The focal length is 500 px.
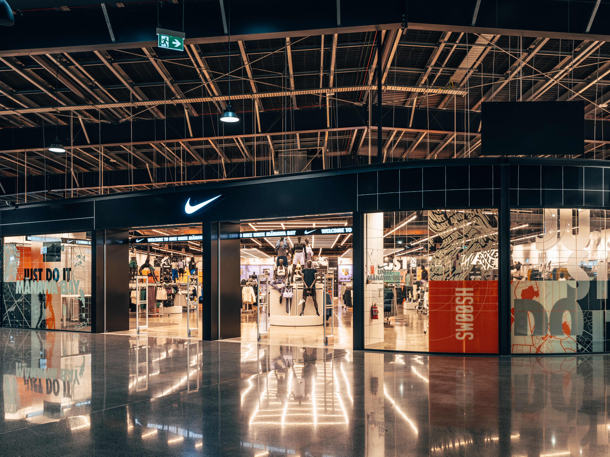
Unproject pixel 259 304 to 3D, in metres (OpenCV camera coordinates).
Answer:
(-1.34, 2.28, 15.06)

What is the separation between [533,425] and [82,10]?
9.90 m

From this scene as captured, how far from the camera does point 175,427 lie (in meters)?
5.07

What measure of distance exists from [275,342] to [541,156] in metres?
7.28

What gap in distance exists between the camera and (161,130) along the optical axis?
48.3ft

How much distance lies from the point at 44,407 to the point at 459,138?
14.4 meters

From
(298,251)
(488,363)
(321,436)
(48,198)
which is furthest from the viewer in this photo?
(48,198)

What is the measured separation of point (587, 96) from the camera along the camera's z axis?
1405 centimetres

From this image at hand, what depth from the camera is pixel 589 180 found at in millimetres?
9956

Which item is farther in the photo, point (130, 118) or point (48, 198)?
point (48, 198)

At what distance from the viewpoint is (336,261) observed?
25.0 metres

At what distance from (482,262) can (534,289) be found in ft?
3.76

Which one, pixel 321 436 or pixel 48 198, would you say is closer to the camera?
pixel 321 436

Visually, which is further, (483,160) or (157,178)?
(157,178)

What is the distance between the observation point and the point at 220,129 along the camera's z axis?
1475 centimetres

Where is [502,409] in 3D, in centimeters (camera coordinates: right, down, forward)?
(227, 208, 574)

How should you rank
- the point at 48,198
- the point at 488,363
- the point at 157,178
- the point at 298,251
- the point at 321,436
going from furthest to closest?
the point at 48,198 > the point at 157,178 > the point at 298,251 > the point at 488,363 > the point at 321,436

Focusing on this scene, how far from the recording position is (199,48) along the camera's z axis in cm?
1135

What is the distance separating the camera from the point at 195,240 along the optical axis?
1316cm

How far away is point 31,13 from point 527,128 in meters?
9.81

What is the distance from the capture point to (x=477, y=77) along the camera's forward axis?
12.9 meters

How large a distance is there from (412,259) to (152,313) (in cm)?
1355

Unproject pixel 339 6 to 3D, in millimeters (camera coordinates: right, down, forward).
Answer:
(626, -3996, 9040)
